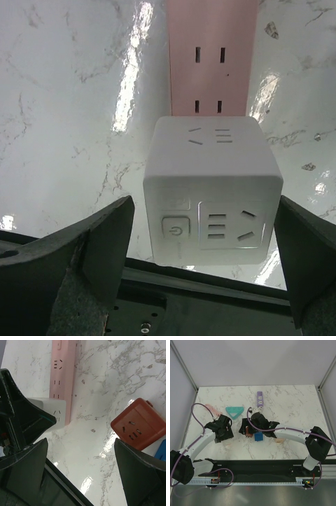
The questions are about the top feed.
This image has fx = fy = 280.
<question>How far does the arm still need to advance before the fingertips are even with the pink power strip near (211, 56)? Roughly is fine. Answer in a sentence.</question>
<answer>Along where the gripper points, the separation between its tips and the pink power strip near (211, 56) is 2 inches.</answer>
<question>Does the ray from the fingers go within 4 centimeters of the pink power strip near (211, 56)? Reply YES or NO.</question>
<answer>NO</answer>
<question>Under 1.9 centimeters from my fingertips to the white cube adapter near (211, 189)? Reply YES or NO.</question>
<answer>NO</answer>
